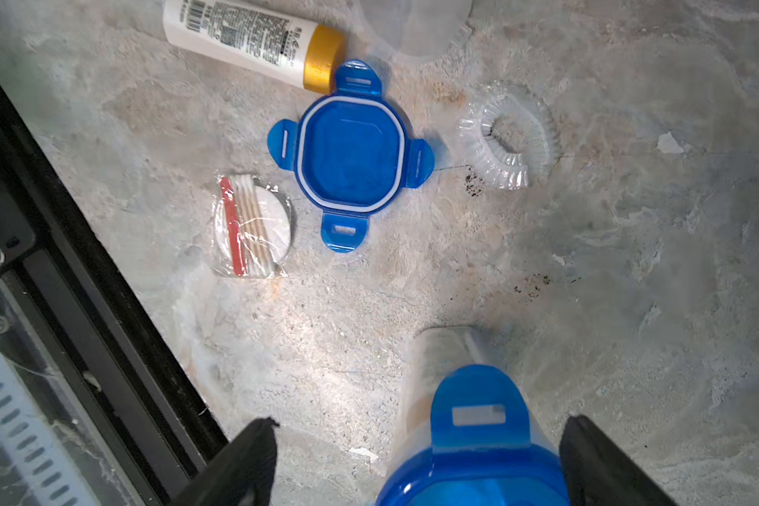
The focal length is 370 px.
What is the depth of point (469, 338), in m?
0.26
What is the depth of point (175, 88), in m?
0.28
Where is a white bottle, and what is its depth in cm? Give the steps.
Position in the image: (270, 42)
Opposite edges: (163, 8), (339, 65)
Size in the image = sqrt((339 - 163)^2 + (65 - 8)^2) = 185 px
Actual size: about 13.0 cm
Depth = focal length * actual size / size in the image = 370 * 13.0 / 185 = 26.0 cm
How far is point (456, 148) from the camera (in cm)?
27.8
